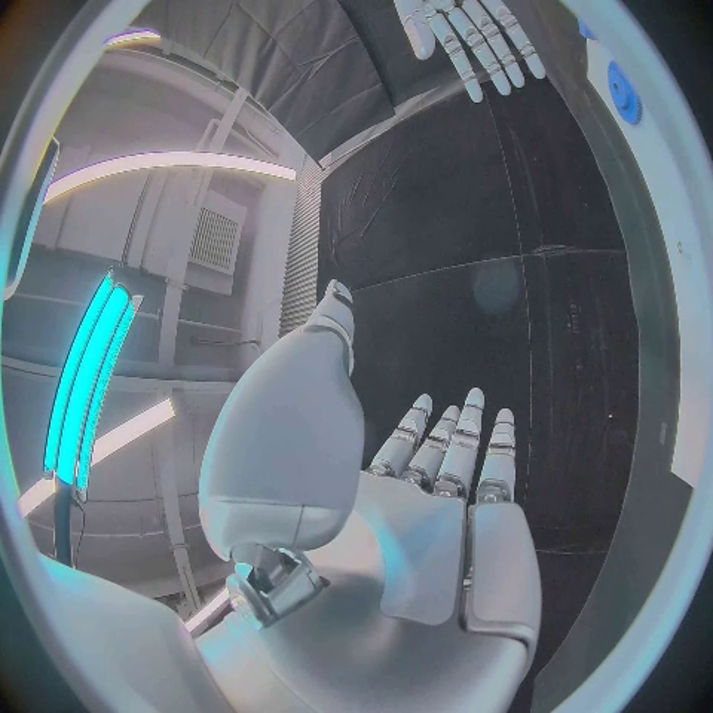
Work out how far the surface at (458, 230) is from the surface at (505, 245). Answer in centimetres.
roughly 18 cm
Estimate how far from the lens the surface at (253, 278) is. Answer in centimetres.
roughly 172 cm
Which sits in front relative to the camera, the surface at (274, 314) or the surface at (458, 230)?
the surface at (458, 230)
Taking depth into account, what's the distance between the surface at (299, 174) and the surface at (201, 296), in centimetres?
roughly 134 cm
